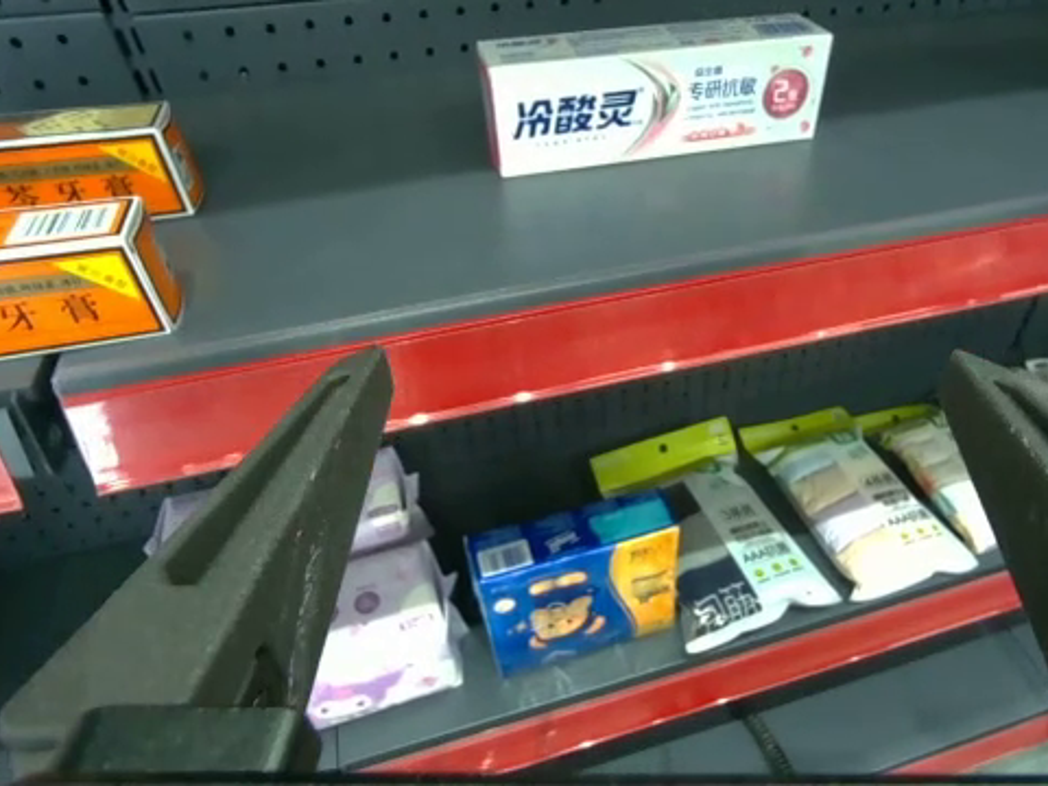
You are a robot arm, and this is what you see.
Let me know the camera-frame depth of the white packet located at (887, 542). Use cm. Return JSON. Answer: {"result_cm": 68.0}
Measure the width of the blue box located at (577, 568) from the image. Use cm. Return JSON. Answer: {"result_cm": 15.7}
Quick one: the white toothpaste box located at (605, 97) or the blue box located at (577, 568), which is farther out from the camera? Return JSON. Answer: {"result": "blue box"}
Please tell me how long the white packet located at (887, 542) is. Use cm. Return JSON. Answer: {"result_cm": 17.5}
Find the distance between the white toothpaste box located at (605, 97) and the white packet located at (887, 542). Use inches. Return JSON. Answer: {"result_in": 19.7}
